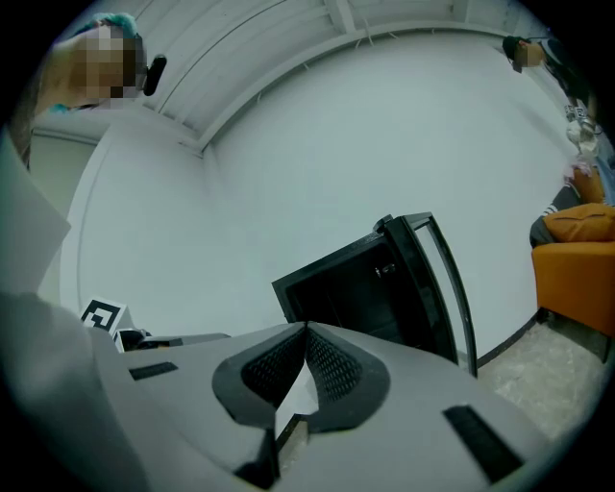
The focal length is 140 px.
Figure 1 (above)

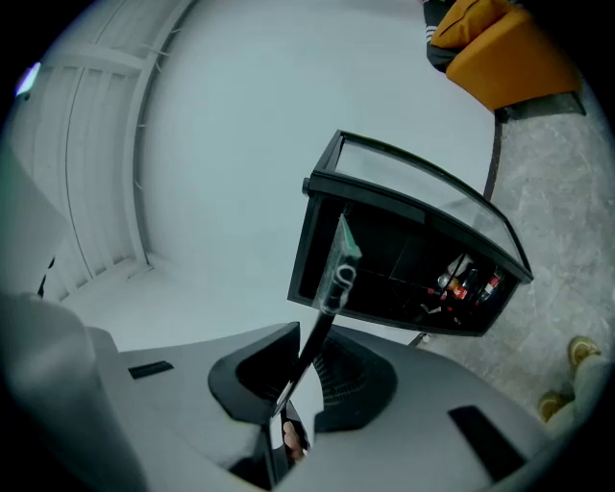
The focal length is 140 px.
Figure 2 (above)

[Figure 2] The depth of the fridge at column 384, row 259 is 0.67 meters.
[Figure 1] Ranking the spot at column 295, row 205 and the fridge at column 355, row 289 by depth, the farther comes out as the spot at column 295, row 205.
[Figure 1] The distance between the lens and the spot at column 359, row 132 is 0.70 meters.
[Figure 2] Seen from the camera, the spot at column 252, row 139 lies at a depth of 0.62 meters.
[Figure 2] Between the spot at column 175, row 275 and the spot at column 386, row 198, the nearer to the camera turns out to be the spot at column 386, row 198.
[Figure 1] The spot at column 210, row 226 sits 1.04 meters from the camera.
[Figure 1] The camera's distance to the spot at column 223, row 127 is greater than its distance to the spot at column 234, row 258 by 0.21 meters.
